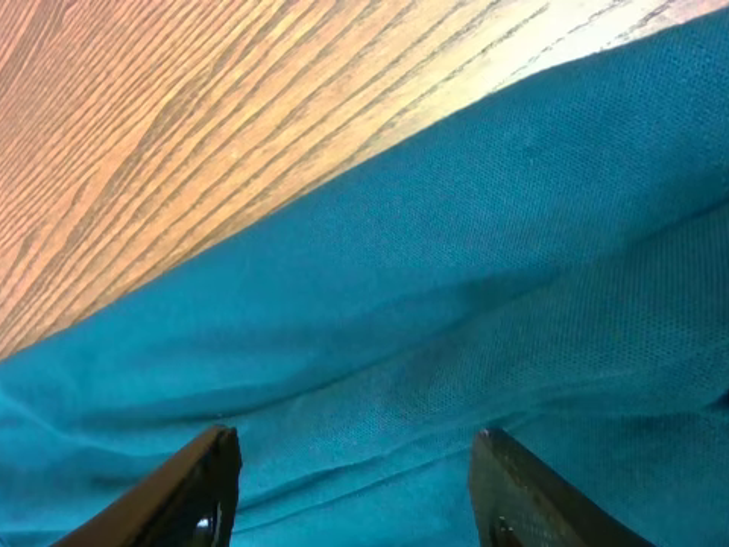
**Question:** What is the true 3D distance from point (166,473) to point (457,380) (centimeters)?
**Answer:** 11.7 centimeters

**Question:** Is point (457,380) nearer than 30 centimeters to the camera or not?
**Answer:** Yes

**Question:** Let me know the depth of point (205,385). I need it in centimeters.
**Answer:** 24.2 centimeters

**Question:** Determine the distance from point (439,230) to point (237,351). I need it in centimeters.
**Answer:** 11.4 centimeters

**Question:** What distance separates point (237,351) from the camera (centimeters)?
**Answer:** 22.8 centimeters

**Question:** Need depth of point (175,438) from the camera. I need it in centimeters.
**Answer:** 25.5 centimeters

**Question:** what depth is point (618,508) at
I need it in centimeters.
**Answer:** 15.5 centimeters

